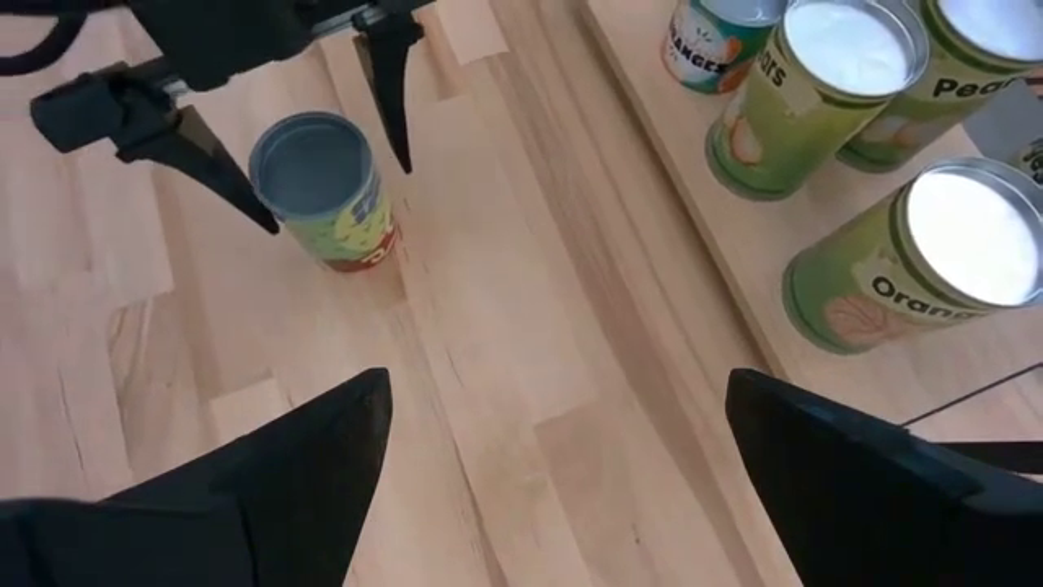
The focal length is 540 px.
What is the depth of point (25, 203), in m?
0.36
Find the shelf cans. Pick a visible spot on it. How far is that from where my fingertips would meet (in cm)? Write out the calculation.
Where the fingertips would meet: pixel (570, 389), depth ≈ 10.9 cm
Shelf cans: pixel (848, 67), depth ≈ 24.0 cm
Forward = object depth - fingertip depth = 24.0 - 10.9 = 13.1 cm
Right of the fingertips ≈ 13.9 cm
Down from the fingertips ≈ -12.4 cm
Straight-line distance = √(forward² + right² + down²) = √(13.1² + 13.9² + (-12.4)²) = 22.8 cm
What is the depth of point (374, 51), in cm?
24.8
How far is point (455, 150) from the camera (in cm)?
38.2
